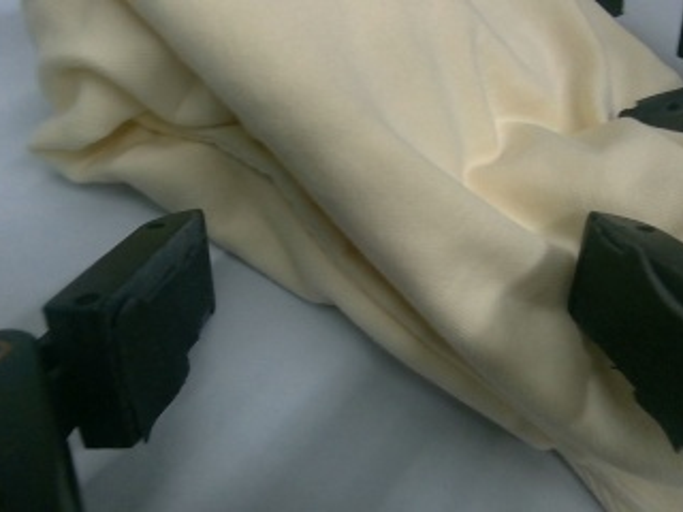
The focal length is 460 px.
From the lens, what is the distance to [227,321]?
10.1cm

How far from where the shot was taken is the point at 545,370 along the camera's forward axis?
0.082 m

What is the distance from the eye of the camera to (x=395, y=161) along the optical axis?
7.9 centimetres

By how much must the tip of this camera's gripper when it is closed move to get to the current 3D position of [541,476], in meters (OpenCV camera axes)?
(0.035, 0.052, 0.000)

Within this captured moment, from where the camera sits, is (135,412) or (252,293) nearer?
(135,412)

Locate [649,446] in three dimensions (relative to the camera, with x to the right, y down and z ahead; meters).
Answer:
(0.054, 0.034, 0.079)

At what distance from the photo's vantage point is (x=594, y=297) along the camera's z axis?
0.272 feet

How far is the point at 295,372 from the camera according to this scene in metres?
0.102

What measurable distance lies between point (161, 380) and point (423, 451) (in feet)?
0.202

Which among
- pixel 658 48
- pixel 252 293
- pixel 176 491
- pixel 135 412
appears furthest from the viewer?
pixel 658 48

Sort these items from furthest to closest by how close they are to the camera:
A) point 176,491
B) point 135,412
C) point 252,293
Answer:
1. point 252,293
2. point 176,491
3. point 135,412

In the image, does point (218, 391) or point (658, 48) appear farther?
point (658, 48)

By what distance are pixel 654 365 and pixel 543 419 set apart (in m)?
0.022

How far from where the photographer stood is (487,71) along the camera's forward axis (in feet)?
0.377

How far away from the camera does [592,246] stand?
83 mm

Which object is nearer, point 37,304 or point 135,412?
point 135,412

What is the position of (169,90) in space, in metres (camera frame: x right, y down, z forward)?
(-0.030, -0.029, 0.082)

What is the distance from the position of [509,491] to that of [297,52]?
0.345 feet

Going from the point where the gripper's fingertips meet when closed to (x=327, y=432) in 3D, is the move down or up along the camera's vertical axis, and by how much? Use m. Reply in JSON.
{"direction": "down", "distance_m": 0.035}

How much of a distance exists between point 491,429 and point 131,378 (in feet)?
0.281

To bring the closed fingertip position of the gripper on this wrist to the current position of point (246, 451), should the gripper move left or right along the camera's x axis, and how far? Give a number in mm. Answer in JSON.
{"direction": "left", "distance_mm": 33}

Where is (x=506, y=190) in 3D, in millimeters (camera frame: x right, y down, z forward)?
(38, -15, 104)

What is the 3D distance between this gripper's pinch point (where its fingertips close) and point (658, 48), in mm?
235

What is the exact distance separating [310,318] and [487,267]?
4.3 centimetres

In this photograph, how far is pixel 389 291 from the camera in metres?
0.088

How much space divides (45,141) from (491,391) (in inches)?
4.06

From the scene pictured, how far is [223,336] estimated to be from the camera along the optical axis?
100 millimetres
